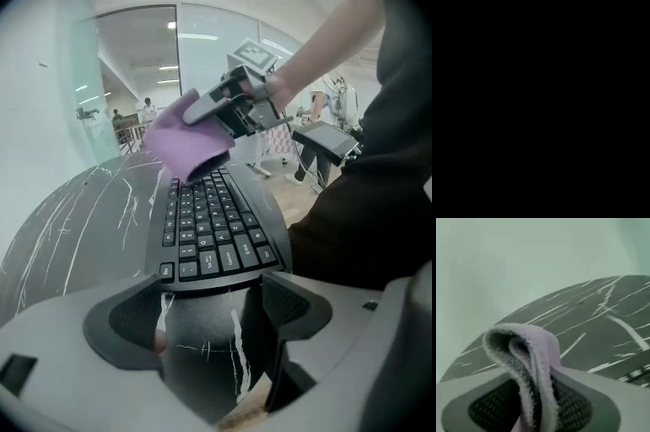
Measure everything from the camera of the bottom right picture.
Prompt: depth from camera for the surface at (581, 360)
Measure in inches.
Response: 10.0 in

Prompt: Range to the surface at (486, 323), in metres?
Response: 0.716 m

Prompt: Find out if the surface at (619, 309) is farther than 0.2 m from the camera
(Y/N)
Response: Y

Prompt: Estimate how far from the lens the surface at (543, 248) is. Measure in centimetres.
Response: 63.2 cm

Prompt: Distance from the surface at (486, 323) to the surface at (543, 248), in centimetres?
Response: 51.4 cm

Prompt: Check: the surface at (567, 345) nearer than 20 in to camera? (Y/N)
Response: Y

